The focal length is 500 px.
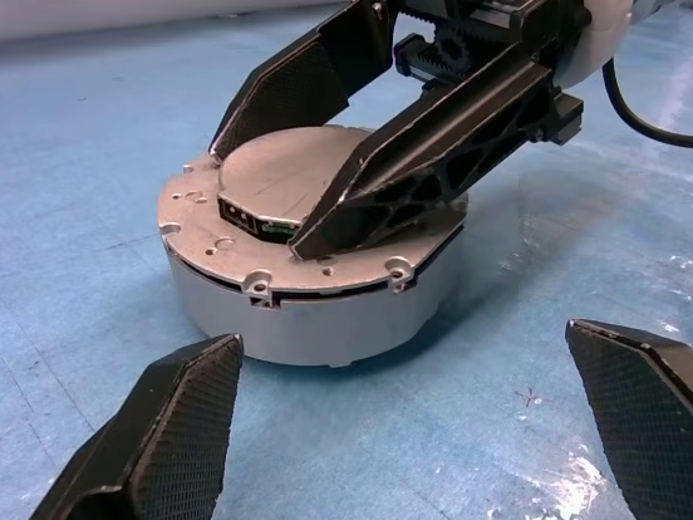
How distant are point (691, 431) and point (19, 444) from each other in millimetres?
136

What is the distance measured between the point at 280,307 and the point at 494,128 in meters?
0.070

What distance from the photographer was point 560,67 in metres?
0.145

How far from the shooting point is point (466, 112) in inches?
4.81

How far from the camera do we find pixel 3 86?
1.072ft

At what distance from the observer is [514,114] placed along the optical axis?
12.4cm

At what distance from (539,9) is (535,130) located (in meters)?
0.030

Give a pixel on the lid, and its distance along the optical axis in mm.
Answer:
(280,173), 145 mm

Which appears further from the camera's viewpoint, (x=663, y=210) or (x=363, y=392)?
(x=663, y=210)

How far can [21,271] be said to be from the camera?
0.169 m

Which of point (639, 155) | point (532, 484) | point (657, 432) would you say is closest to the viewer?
point (657, 432)

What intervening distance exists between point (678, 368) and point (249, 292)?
86 millimetres

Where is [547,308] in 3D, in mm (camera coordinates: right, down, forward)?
(66, 16, 158)

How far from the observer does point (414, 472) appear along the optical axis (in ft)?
0.366

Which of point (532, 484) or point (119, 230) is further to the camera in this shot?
point (119, 230)

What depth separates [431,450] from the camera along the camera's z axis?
116 millimetres

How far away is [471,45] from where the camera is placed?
0.152 meters

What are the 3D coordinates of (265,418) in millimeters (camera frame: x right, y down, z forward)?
(-20, 40, 123)

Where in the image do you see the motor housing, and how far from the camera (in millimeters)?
(322, 324), 120 millimeters
